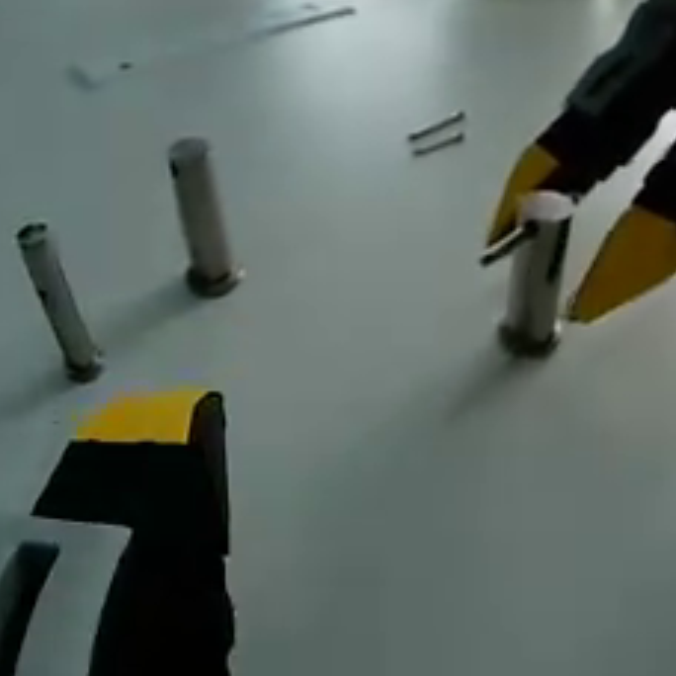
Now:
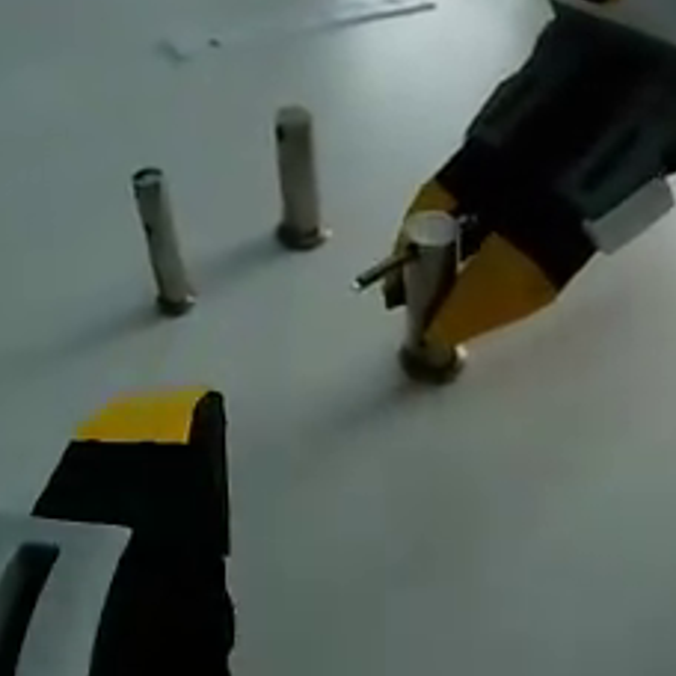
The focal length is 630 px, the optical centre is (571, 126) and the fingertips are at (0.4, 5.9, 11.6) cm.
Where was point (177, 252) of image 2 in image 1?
[76, 312]
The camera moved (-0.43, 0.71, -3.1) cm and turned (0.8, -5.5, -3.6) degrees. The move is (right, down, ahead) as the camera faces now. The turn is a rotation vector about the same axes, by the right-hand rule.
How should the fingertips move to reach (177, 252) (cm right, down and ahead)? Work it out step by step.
In image 1: (76, 312)
Lens distortion: too large to triangulate
Depth ~ 21.2 cm
Right of the camera ~ -15.7 cm
Down from the camera ~ 5.0 cm
From the fingertips = (right, down, depth) - fingertips = (-15.7, 5.0, 21.2) - (0.4, 5.9, 11.6) = (-16.1, -0.9, 9.6) cm
Would the fingertips close on that exact spot? no
